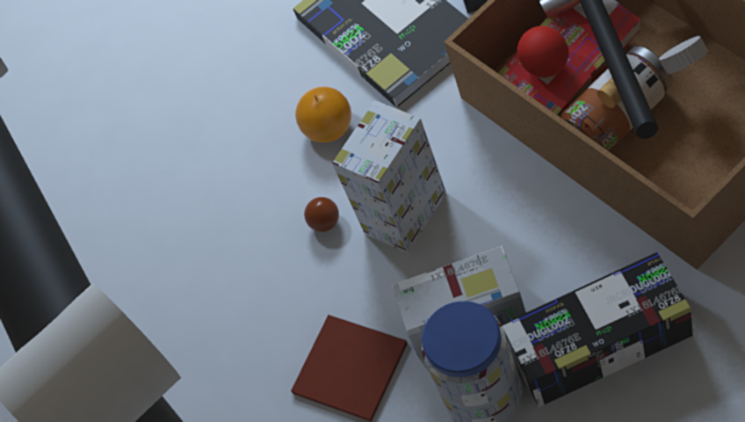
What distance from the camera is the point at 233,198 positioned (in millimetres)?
1870

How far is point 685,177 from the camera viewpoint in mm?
1740

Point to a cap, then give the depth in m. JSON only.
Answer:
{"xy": [683, 54], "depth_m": 1.711}

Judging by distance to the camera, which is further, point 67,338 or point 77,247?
point 77,247

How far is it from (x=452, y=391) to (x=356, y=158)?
28.6cm

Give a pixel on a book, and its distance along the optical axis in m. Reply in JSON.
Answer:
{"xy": [386, 39], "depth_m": 1.914}

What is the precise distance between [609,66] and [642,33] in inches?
7.80

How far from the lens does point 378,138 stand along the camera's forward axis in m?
1.67

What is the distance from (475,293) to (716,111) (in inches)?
15.22

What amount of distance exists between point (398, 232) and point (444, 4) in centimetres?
35.4

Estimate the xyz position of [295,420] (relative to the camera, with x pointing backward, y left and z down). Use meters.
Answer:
(-1.697, 0.088, 0.239)

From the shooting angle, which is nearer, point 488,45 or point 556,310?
point 556,310

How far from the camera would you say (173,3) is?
205.4 centimetres

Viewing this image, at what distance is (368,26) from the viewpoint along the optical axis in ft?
6.33

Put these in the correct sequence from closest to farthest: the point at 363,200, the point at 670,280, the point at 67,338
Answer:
the point at 67,338 < the point at 670,280 < the point at 363,200

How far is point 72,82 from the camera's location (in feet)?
6.64

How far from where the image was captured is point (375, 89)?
1.91 m

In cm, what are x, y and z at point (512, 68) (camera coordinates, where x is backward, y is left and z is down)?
(-180.1, -17.0, -17.3)

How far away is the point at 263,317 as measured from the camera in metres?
1.77
